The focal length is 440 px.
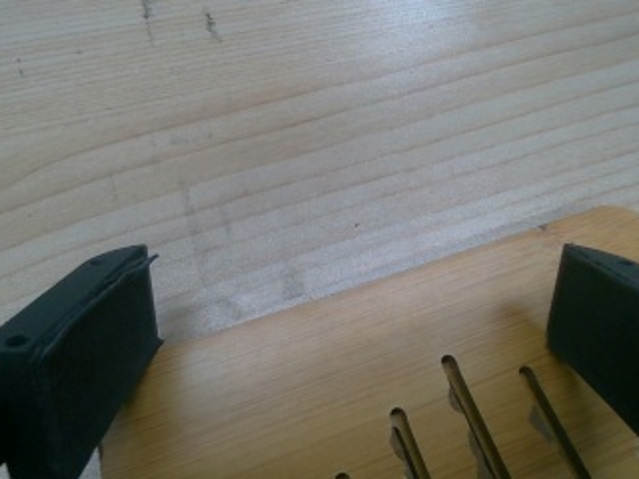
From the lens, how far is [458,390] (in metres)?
0.095

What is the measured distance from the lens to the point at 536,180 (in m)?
0.130

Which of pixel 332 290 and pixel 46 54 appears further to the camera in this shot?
pixel 46 54

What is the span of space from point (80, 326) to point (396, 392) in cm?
6.3

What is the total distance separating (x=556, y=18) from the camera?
162mm

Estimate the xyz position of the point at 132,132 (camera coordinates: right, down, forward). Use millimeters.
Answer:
(-56, -32, 128)

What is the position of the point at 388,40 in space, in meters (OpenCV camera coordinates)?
(0.024, -0.069, 0.152)

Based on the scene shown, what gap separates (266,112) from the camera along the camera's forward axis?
0.135 metres

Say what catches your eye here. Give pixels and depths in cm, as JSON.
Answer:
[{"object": "wooden rack", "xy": [438, 330], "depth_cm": 10.0}]

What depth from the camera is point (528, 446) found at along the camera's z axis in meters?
0.090

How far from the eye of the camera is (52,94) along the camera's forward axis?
0.436 feet

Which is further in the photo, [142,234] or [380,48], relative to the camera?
[380,48]

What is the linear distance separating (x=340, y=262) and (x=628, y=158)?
0.097 meters

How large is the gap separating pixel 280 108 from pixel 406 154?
42 millimetres

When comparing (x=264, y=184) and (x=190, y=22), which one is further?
(x=190, y=22)

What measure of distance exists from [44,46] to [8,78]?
17 mm

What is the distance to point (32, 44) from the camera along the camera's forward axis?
0.464 ft

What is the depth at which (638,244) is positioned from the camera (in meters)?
0.113
